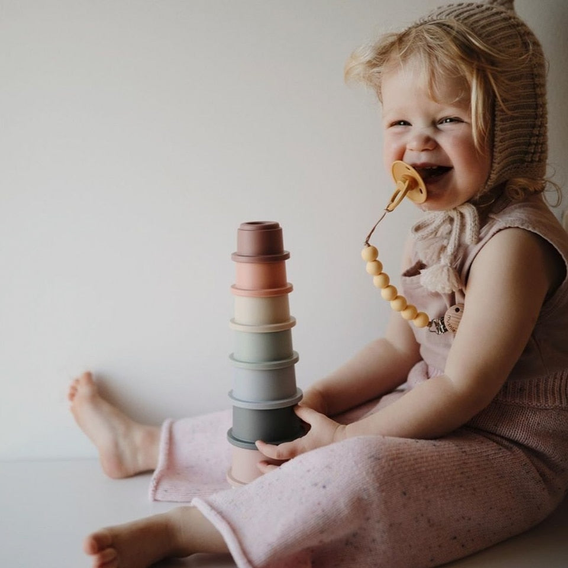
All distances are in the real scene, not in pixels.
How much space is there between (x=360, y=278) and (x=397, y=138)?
1.04ft

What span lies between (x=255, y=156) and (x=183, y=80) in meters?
0.16

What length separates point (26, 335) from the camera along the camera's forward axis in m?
1.25

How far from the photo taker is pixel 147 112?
118cm

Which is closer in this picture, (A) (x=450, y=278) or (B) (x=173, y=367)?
(A) (x=450, y=278)

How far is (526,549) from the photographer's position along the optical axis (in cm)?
90

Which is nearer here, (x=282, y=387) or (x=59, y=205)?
(x=282, y=387)

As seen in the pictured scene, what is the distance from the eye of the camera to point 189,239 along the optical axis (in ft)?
3.99

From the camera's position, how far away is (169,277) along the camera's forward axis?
123 cm

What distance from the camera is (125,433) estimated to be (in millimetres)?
1186

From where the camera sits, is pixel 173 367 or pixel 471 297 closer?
pixel 471 297

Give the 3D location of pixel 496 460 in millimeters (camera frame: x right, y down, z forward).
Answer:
(267, 222, 935)

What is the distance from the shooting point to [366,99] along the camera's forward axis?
1.16 metres

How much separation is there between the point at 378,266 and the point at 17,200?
1.98 feet

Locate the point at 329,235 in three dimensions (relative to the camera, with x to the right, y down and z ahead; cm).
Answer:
(7, -8, 121)

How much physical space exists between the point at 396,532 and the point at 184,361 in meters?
0.54

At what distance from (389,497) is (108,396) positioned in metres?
0.60

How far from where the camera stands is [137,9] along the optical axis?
3.75 ft

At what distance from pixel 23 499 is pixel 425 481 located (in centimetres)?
60

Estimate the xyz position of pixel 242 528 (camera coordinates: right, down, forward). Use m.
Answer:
(-0.05, 0.27, 0.83)

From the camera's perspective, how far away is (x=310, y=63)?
1154 mm
